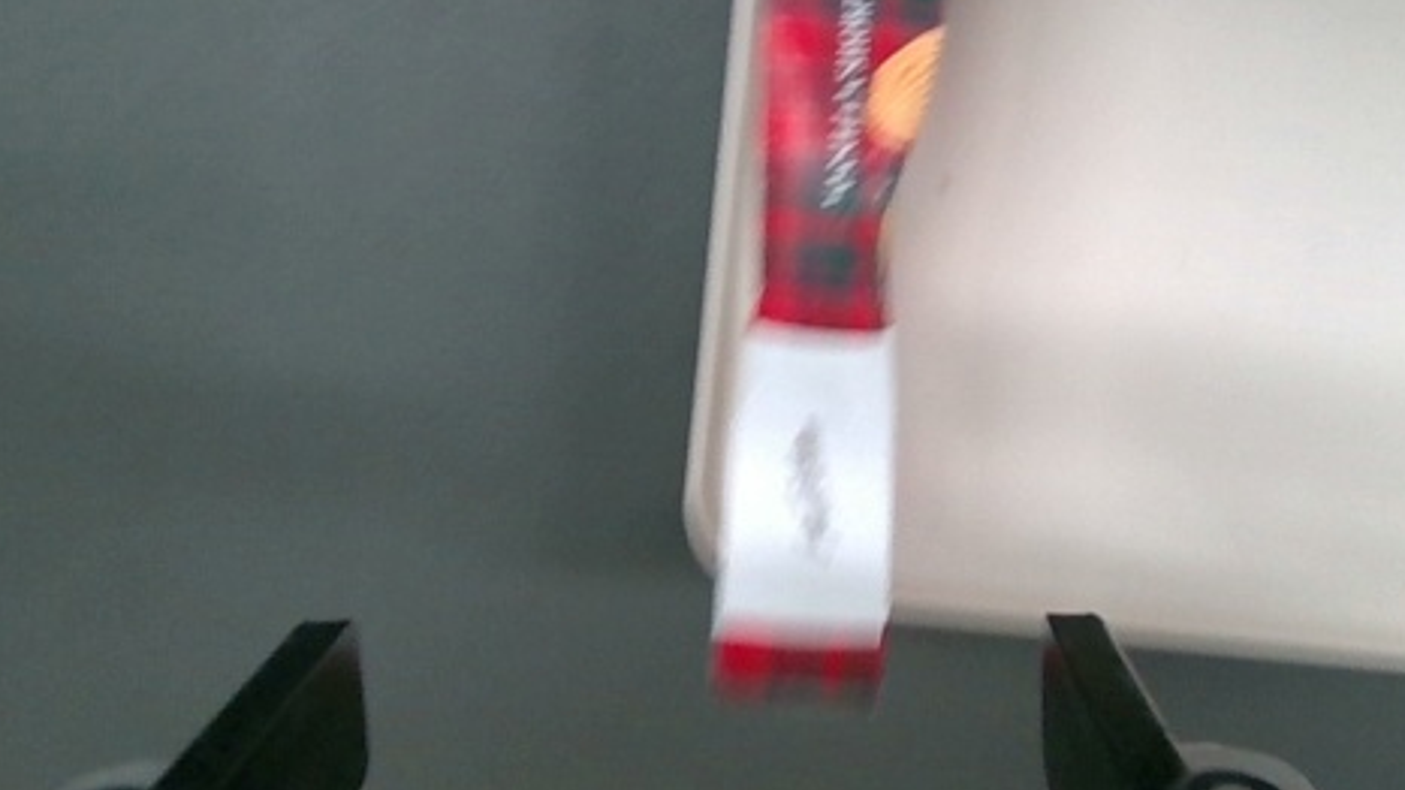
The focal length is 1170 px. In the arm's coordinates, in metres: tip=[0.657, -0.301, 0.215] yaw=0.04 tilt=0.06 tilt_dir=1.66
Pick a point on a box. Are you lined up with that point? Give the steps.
Box: pixel (845, 176)
Going straight down, the gripper lands at: (728, 415)
Gap right in the image ≈ 0.029 m
Gap up in the image ≈ 0.057 m
Image right, in the arm's axes = (cos(yaw), sin(yaw)) = (cos(0.04), sin(0.04)) = (0.999, 0.040)
Image up, in the arm's axes = (-sin(yaw), cos(yaw)) = (-0.040, 0.999)
Move = gap right × image right + gap up × image up = 0.029 × (0.999, 0.040) + 0.057 × (-0.040, 0.999) = (0.027, 0.058) m
Goal = tip + move = (0.657, -0.301) + (0.027, 0.058) = (0.684, -0.243) m
Length of the move = √(0.027² + 0.058²) = 0.064 m
Lined up (within 0.02 m)? 0.064 ≥ 0.02, so no
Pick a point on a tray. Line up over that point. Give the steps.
Tray: pixel (1255, 176)
Going straight down, the gripper lands at: (728, 415)
Gap right in the image ≈ 0.162 m
Gap up in the image ≈ 0.052 m
Image right, in the arm's axes = (cos(yaw), sin(yaw)) = (cos(0.04), sin(0.04)) = (0.999, 0.040)
Image up, in the arm's axes = (-sin(yaw), cos(yaw)) = (-0.040, 0.999)
Move = gap right × image right + gap up × image up = 0.162 × (0.999, 0.040) + 0.052 × (-0.040, 0.999) = (0.160, 0.058) m
Goal = tip + move = (0.657, -0.301) + (0.160, 0.058) = (0.817, -0.243) m
Length of the move = √(0.160² + 0.058²) = 0.170 m
Already lined up (within 0.02 m)? 0.170 ≥ 0.02, so no
